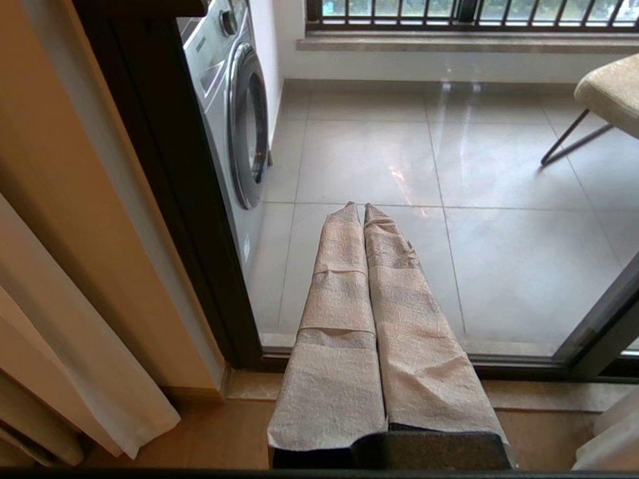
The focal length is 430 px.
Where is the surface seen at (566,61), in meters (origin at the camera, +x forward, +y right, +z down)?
(1.987, 1.141, -0.817)

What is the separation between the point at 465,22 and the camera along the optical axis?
2.003 meters

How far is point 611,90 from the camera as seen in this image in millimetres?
1484

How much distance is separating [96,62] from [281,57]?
1.641 m

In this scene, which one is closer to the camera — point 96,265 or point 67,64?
point 67,64

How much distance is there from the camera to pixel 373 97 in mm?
2158

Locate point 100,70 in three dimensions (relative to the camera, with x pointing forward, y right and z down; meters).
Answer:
(0.574, -0.283, -0.219)

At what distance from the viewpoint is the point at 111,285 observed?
2.609 ft

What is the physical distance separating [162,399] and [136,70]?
797 millimetres

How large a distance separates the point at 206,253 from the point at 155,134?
282 millimetres

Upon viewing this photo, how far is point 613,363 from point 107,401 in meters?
1.316

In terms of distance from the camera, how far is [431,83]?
7.012ft

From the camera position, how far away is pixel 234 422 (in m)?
1.182

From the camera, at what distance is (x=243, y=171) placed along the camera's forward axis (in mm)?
1191

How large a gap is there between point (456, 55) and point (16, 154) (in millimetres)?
1932

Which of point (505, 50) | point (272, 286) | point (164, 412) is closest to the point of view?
point (164, 412)

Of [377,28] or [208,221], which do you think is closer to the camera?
[208,221]

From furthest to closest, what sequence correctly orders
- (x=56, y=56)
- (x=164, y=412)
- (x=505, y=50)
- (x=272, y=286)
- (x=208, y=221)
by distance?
1. (x=505, y=50)
2. (x=272, y=286)
3. (x=164, y=412)
4. (x=208, y=221)
5. (x=56, y=56)

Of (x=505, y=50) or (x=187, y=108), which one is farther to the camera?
(x=505, y=50)

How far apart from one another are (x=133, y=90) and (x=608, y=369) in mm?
1371

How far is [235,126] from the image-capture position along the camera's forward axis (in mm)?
1114

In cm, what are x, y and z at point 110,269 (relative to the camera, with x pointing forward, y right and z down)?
(76.0, -36.0, 5.3)

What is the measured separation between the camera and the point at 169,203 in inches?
29.79
